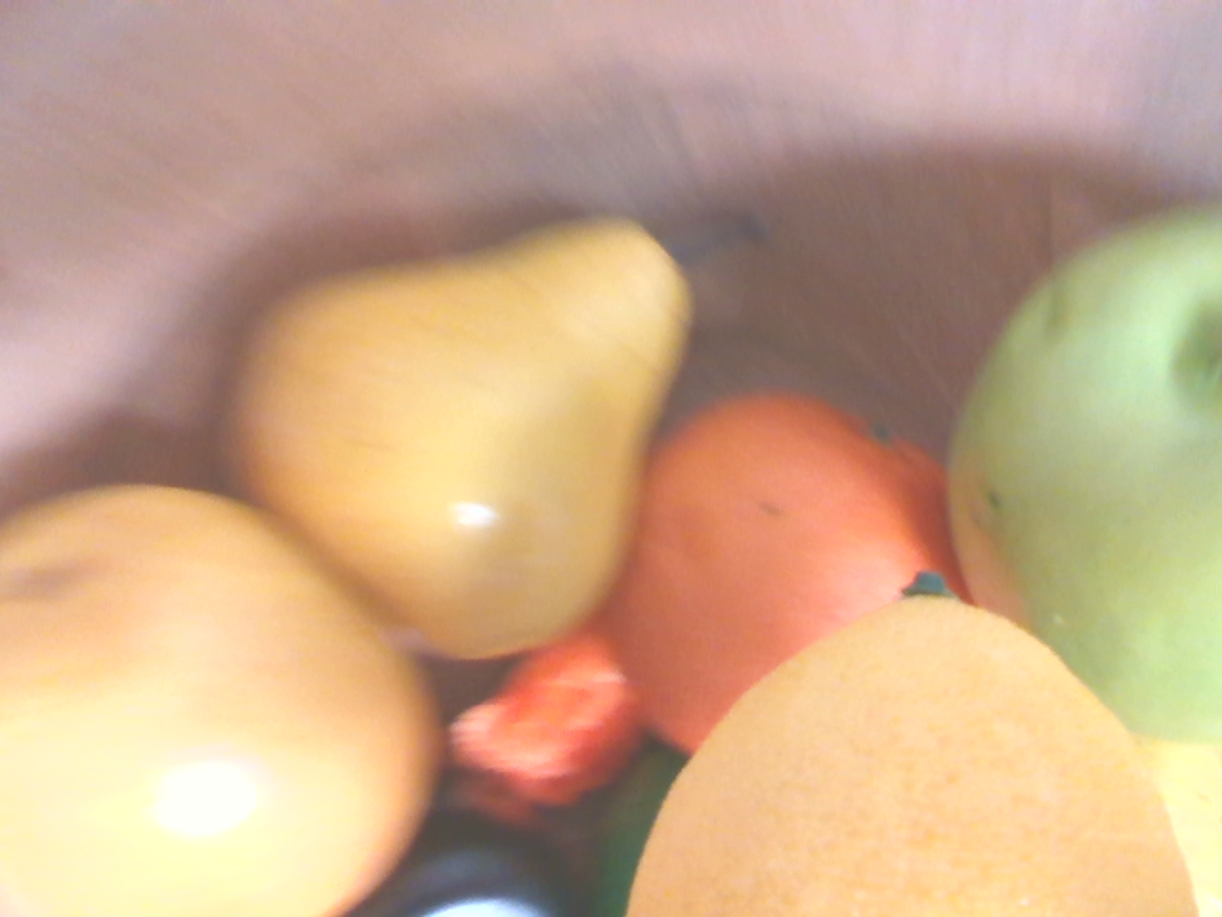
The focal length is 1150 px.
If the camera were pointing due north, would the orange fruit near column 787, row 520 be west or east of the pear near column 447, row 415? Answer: east
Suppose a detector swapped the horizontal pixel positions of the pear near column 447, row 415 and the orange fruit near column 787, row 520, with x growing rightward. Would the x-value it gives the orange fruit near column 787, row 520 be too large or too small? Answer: too small
